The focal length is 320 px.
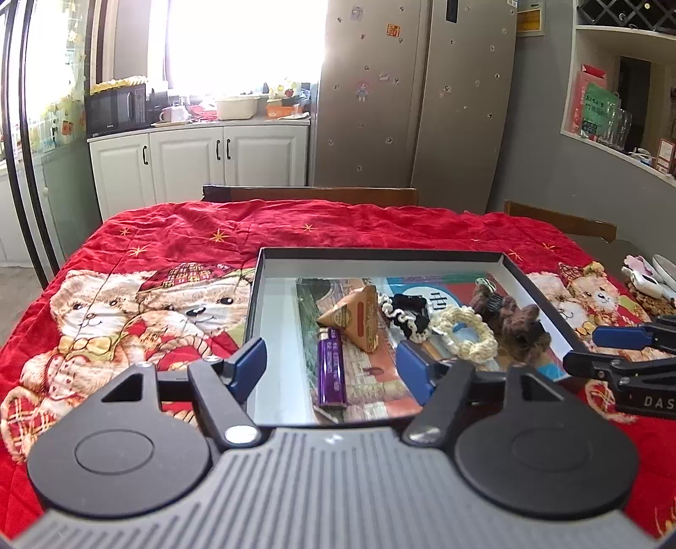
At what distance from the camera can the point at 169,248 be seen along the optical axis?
0.390 meters

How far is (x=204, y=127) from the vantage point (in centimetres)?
144.9

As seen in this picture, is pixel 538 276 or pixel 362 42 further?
pixel 362 42

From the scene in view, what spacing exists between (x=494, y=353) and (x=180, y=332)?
11.85 inches

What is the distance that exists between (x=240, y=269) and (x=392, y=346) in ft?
0.676

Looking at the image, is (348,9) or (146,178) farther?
(146,178)

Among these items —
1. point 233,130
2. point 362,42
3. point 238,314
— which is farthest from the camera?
point 233,130

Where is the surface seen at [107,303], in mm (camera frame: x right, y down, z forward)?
(-260, 40, 290)

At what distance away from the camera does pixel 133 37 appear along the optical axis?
4.335 ft

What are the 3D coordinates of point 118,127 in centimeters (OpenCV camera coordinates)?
(-124.1, -80.7, 135.3)

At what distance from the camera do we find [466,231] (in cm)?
52.3

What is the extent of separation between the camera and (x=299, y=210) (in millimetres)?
514

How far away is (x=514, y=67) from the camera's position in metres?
1.160

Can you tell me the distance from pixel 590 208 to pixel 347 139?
104.9cm

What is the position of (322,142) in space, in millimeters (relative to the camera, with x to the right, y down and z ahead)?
(-54, -532, 1250)

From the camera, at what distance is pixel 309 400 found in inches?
8.76

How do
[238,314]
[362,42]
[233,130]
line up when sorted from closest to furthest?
[238,314], [362,42], [233,130]

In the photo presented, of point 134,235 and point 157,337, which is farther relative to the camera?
point 134,235

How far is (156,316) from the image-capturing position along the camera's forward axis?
29.1 centimetres

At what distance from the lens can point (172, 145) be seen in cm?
146.4

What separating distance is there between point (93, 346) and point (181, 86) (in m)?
2.066

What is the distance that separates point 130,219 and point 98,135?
60.83 inches

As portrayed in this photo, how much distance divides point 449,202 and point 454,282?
47.49 inches
